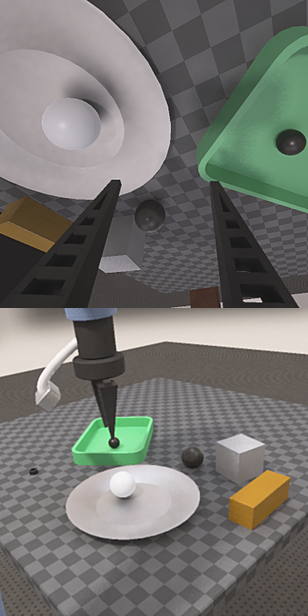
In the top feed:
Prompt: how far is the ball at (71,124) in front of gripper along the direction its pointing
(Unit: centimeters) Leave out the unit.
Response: 4.4

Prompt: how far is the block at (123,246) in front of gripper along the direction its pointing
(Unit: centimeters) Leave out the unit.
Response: 4.1

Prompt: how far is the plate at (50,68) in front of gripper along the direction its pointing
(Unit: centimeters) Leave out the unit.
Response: 8.1

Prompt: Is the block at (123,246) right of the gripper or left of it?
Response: left

